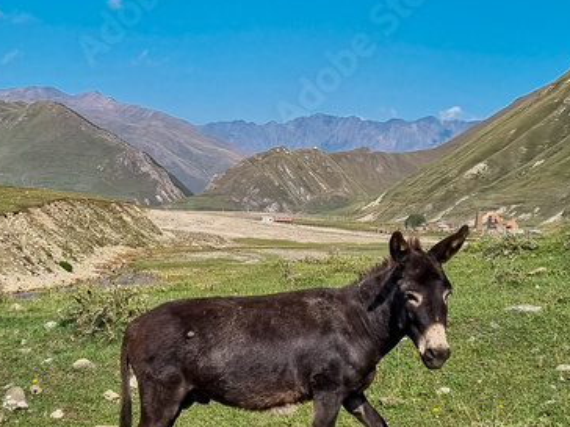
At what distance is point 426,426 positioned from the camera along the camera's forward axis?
40.7ft

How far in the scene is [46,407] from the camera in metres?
14.9

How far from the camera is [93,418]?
46.9 feet

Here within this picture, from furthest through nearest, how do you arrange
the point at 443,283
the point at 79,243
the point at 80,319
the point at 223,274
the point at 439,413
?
the point at 79,243, the point at 223,274, the point at 80,319, the point at 439,413, the point at 443,283

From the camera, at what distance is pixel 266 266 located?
43.8 meters

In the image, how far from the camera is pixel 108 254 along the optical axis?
236ft

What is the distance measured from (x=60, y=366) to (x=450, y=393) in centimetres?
1013

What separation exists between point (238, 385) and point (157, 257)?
6556cm

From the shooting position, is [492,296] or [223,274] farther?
[223,274]

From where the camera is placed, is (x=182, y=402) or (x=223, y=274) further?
(x=223, y=274)

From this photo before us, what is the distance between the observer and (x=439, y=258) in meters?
9.60

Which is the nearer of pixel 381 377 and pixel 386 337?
pixel 386 337

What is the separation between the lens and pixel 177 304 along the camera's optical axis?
9801mm

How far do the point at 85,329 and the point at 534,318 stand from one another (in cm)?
1322

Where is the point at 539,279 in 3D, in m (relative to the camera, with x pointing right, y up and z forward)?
(8.95, -2.34, 23.80)

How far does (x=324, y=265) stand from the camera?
39.1 m

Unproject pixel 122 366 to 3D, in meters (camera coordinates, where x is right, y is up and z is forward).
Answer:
(-2.35, -2.22, 9.51)

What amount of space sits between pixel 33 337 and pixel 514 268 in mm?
17896

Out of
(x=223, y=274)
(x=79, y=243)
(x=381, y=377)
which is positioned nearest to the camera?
(x=381, y=377)

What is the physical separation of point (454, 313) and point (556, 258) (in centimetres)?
855

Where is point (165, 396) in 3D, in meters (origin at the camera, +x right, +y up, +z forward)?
(-1.69, -2.57, 9.24)

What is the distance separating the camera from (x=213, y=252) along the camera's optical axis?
77896 mm

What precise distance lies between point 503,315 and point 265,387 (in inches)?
470
